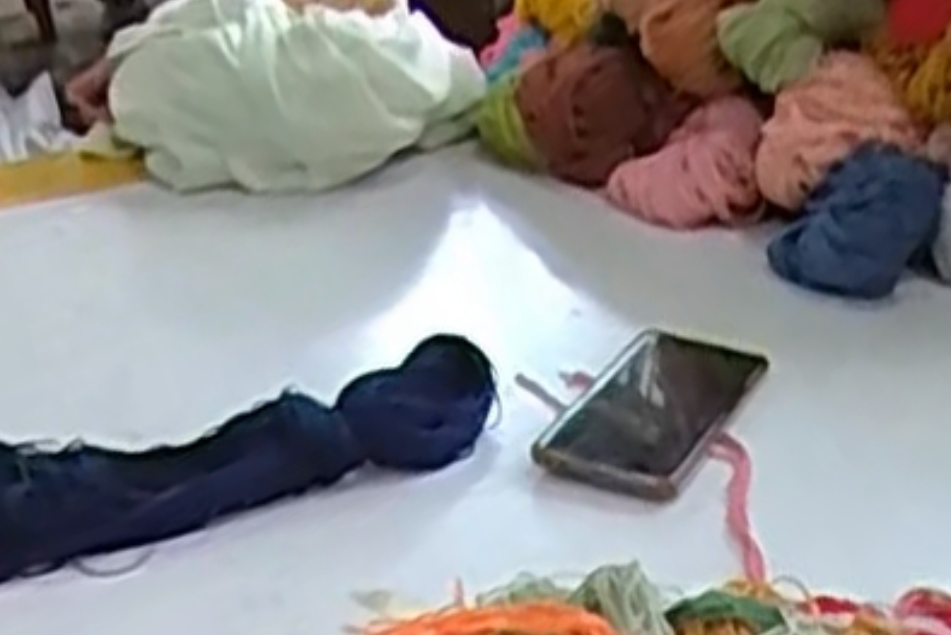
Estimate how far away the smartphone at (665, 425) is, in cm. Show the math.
Edge pixels: (532, 456), (767, 359)
True span across the view ≈ 13.0 cm
Apparent span = √((767 − 532)² + (456 − 359)²) = 254 px
Focal length ≈ 1620 px
Depth = focal length × true span ÷ apparent span = 1620 × 13.0 ÷ 254 = 82.9 cm
